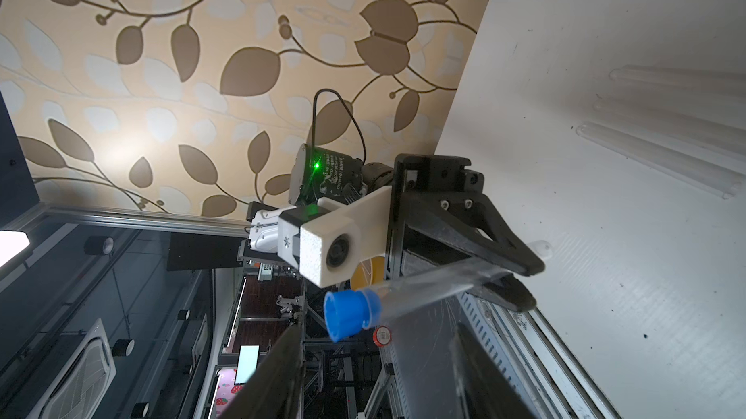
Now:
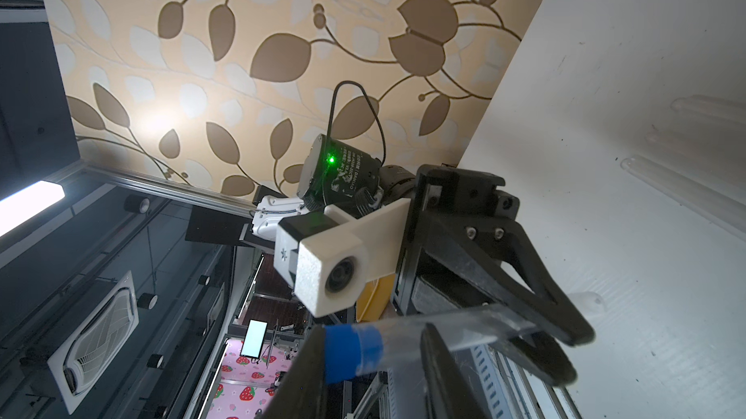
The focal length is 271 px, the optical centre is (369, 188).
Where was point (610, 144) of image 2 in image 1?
[565, 115]
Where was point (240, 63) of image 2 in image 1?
[208, 81]
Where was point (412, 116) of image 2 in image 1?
[385, 114]
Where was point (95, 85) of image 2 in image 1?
[50, 121]
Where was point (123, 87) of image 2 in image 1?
[83, 119]
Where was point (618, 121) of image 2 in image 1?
[568, 95]
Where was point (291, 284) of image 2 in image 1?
moved
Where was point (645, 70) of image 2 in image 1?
[585, 49]
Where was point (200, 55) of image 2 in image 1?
[164, 78]
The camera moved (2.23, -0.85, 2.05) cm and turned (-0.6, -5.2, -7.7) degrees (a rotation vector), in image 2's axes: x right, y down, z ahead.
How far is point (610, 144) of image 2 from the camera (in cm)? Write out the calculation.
Match in image 1: (565, 115)
Lens distortion: small
Corrected for the turn = (565, 115) rotated by (0.6, 5.2, 7.7) degrees = (615, 137)
Shift in y = 137 − 144 = -7 px, too small to triangulate
Depth ≈ 30.5 cm
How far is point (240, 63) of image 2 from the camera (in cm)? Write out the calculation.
Match in image 1: (208, 81)
Lens distortion: small, but non-square pixels can throw off triangulation
Depth ≈ 62.4 cm
